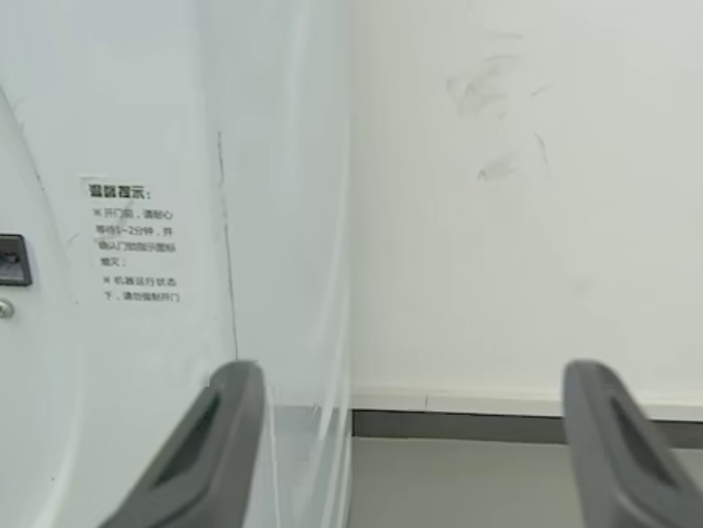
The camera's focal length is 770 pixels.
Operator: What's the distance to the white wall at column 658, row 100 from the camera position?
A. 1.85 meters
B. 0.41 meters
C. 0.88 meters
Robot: C
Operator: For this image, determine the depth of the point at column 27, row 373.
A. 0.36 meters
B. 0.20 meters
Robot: A
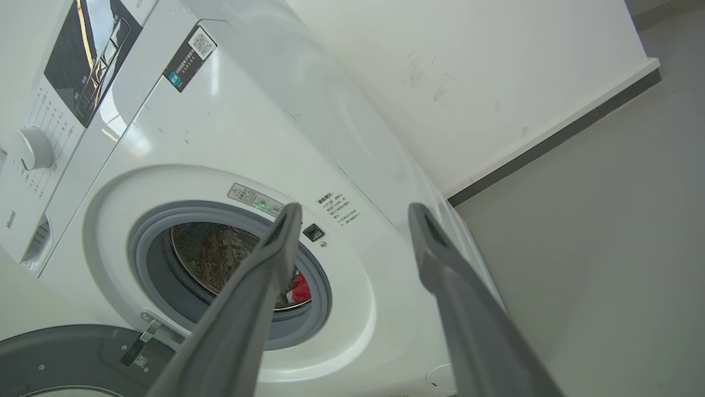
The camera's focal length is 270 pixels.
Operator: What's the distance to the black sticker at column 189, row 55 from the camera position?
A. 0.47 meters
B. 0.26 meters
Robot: B
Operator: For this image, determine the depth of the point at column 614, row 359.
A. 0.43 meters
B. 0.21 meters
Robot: A
